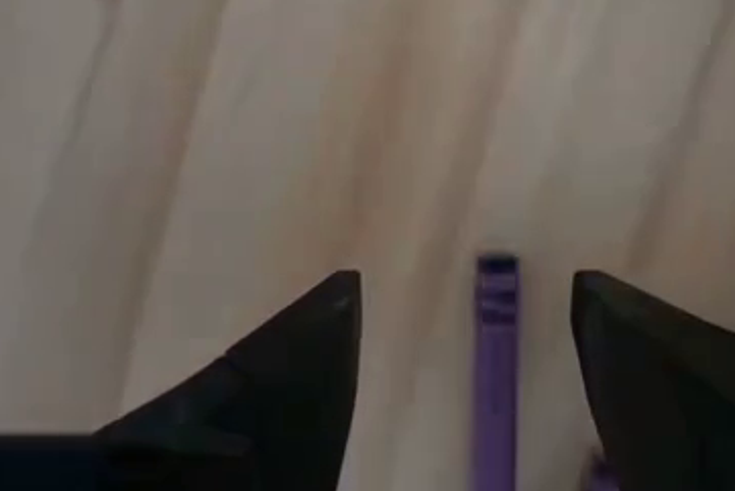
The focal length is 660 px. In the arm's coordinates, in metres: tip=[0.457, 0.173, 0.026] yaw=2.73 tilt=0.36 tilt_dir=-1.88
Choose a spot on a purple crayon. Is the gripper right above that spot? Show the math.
Purple crayon: pixel (493, 377)
Spot straight below the gripper: (479, 291)
Offset right in the picture ≈ 0.003 m
Offset up in the picture ≈ -0.017 m
Picture right, in the arm's axes = (cos(yaw), sin(yaw)) = (cos(2.73), sin(2.73)) = (-0.916, 0.400)
Picture up, in the arm's axes = (-sin(yaw), cos(yaw)) = (-0.400, -0.916)
Move = offset right · picture right + offset up · picture up = 0.003 · (-0.916, 0.400) + (-0.017) · (-0.400, -0.916) = (0.004, 0.017) m
Target = tip + move = (0.457, 0.173) + (0.004, 0.017) = (0.461, 0.190) m
Length of the move = √(0.004² + 0.017²) = 0.017 m
Lined up (within 0.02 m)? 0.017 < 0.02, so yes
